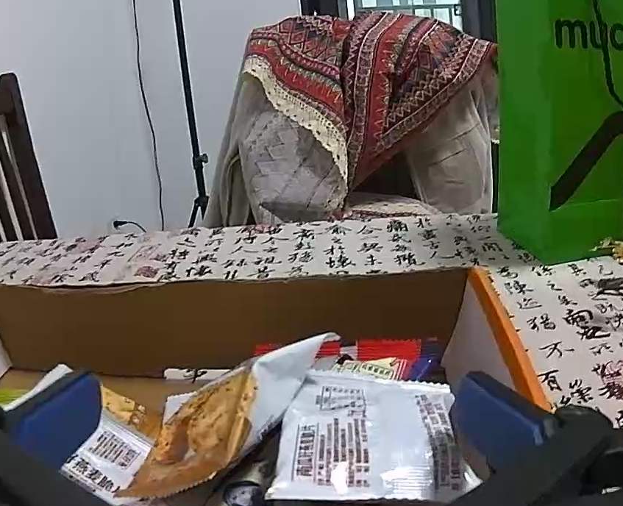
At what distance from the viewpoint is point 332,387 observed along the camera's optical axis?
0.183 meters

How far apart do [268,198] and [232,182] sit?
16.5 centimetres

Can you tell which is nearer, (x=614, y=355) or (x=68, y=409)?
(x=68, y=409)

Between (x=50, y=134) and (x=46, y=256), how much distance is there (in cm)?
80.5

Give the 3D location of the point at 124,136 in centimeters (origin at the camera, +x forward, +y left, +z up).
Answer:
(167.4, 60.2, 37.8)

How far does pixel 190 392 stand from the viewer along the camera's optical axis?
323mm

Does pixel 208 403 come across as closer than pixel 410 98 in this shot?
Yes

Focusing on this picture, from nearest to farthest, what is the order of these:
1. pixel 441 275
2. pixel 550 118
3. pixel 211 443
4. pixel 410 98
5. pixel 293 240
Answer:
pixel 211 443 → pixel 441 275 → pixel 550 118 → pixel 293 240 → pixel 410 98

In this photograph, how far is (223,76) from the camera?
1.652m

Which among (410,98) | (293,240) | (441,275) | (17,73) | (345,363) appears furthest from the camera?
(17,73)

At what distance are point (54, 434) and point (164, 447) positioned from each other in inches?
3.27

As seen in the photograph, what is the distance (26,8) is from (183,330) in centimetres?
118.2

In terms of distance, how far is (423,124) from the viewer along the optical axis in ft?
3.385

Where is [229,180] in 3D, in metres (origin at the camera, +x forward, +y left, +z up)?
(1.158, 0.174, 0.155)

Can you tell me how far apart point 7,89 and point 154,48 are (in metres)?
0.661

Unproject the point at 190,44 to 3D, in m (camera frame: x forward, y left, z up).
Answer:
(1.574, 0.367, 0.643)

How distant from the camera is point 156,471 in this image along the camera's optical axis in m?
0.173

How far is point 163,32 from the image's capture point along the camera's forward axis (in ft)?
5.126

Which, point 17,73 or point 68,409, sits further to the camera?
point 17,73

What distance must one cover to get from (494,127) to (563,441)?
1141 mm

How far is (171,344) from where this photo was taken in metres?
0.327

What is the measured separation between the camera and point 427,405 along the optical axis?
17.6 cm

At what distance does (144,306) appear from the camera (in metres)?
0.319
